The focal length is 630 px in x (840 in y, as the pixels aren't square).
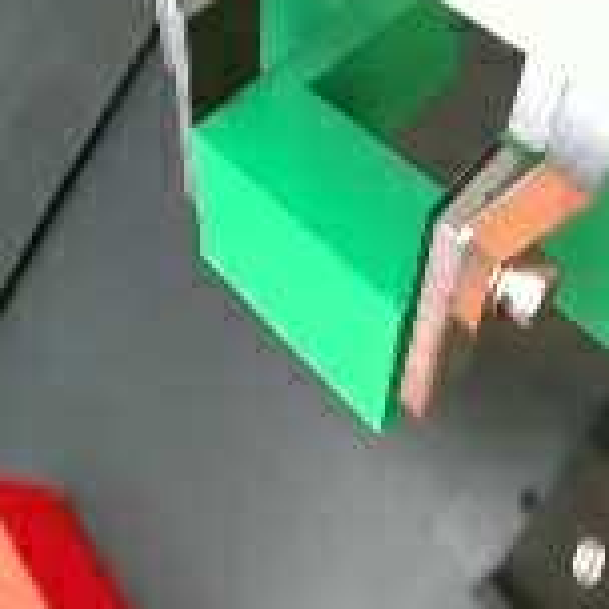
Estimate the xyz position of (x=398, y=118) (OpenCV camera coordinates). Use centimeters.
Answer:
(2.9, -4.3, 20.0)

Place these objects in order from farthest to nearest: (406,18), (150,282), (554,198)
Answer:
1. (150,282)
2. (406,18)
3. (554,198)

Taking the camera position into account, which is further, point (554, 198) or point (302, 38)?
point (302, 38)

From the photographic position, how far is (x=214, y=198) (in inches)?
6.26

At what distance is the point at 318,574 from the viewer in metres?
0.264

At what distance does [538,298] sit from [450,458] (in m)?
0.153

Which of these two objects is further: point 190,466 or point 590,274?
point 190,466

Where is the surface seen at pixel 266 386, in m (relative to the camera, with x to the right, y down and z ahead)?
(-0.018, 0.029, 0.292)

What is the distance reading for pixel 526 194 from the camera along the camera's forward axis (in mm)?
106

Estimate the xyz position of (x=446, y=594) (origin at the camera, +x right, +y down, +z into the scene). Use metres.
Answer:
(0.057, 0.087, 0.244)

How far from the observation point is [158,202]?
0.338 meters

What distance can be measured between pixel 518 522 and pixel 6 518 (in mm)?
219

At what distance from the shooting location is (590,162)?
99 millimetres

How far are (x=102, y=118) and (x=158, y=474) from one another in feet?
0.533

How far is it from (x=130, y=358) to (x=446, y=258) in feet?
0.790

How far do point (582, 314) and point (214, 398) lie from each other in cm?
18.0

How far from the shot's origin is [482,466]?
251 mm

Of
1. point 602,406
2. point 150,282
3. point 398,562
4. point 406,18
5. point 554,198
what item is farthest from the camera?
point 150,282

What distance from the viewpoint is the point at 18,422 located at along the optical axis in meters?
0.342

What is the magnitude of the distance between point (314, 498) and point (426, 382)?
0.153m

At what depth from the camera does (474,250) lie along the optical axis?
11.1cm

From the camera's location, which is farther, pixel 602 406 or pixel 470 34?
pixel 470 34

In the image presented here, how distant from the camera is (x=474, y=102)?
286mm
